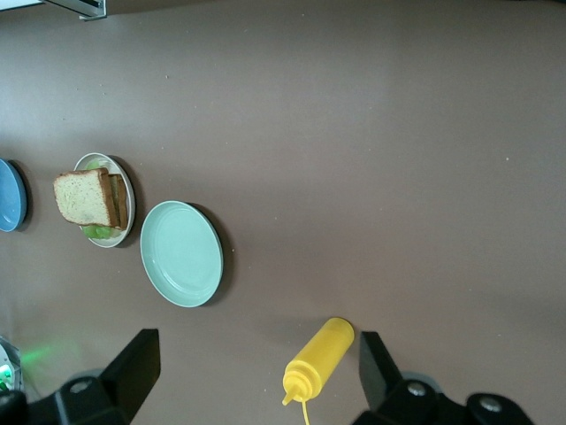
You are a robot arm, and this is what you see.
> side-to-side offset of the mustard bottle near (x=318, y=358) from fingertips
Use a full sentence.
The lateral shift required before the jaws line up with the mustard bottle near (x=318, y=358) is 5.4 centimetres to the right.
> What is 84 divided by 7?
84 divided by 7 is 12.
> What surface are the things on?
They are on a plain, smooth grey-brown surface.
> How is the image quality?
Fairly clear, with soft, dim lighting.
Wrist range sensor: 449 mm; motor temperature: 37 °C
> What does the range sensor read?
449 mm
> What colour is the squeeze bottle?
The squeeze bottle is yellow.
